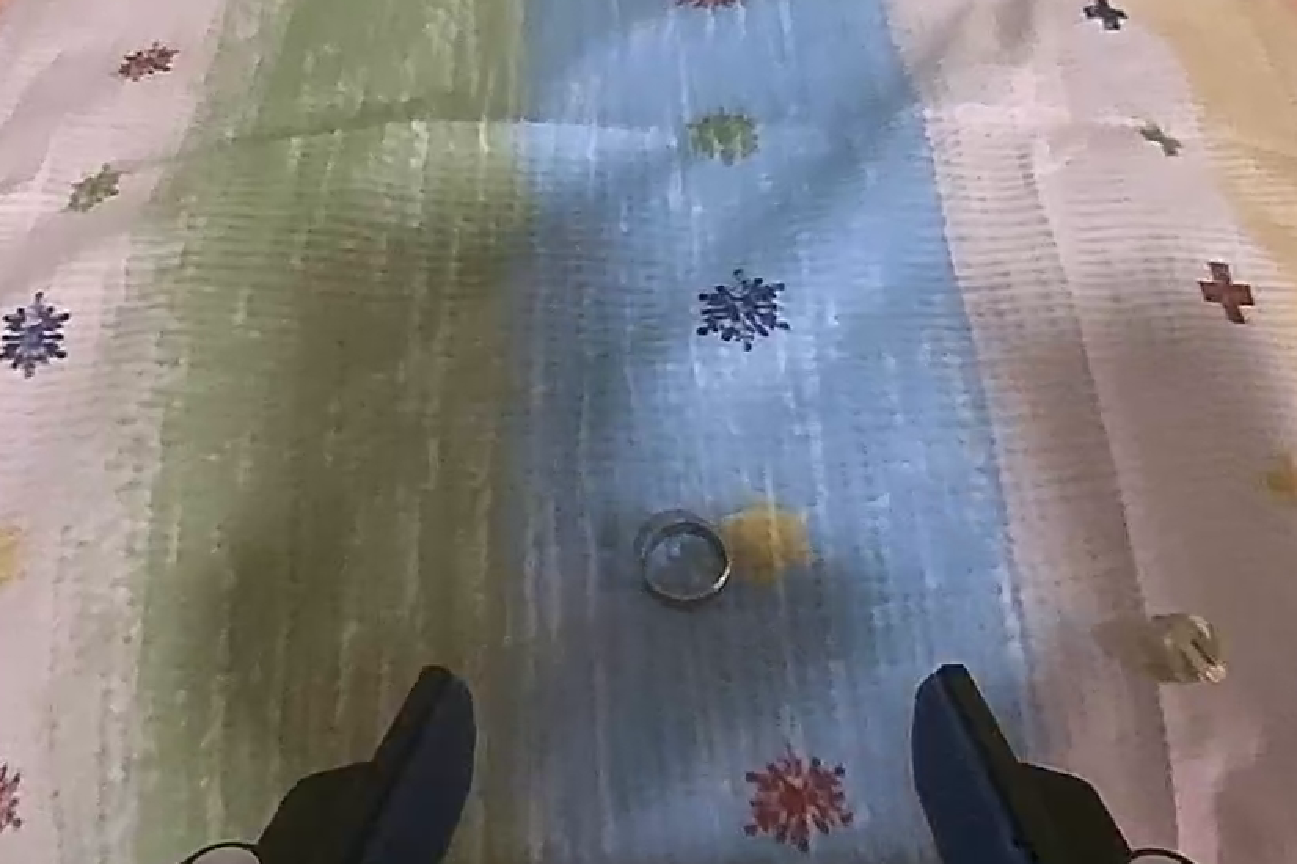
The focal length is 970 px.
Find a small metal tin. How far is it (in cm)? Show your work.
Location: (686, 561)
Endpoints: (675, 509), (691, 605)
Span in the image = √((691 − 675)² + (605 − 509)²) = 97 px
Real span ≈ 2.1 cm
Distance = focal length × real span / span in the image = 970 × 2.1 / 97 = 21.0 cm
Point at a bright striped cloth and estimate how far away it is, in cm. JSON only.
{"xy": [1062, 165], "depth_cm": 25.7}
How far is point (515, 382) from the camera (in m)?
0.222
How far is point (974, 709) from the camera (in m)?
0.104
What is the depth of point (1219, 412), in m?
0.227
